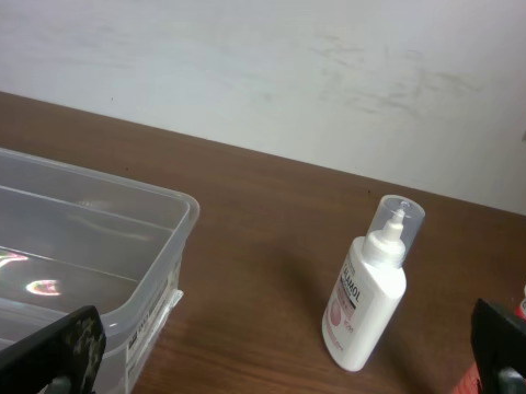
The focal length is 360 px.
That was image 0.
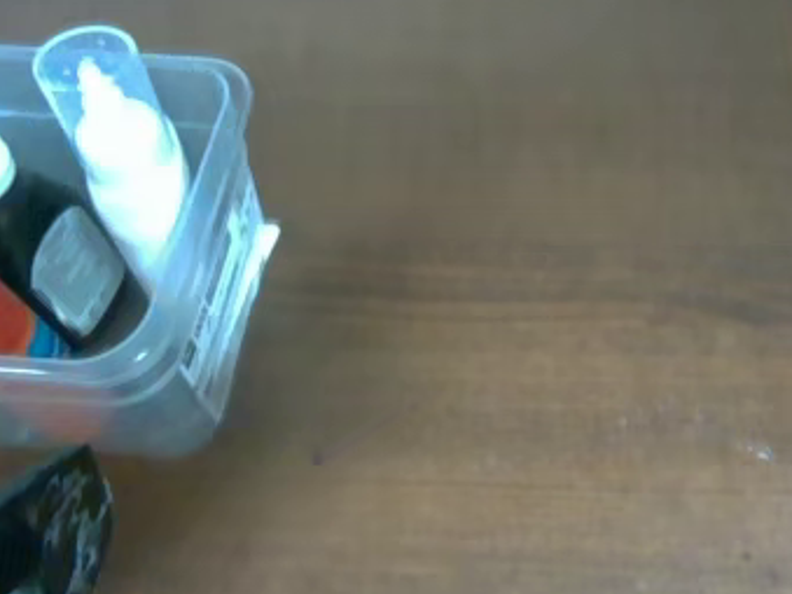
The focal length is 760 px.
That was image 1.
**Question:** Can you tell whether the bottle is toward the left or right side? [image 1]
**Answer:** left

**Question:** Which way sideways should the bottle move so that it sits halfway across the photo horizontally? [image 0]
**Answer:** left

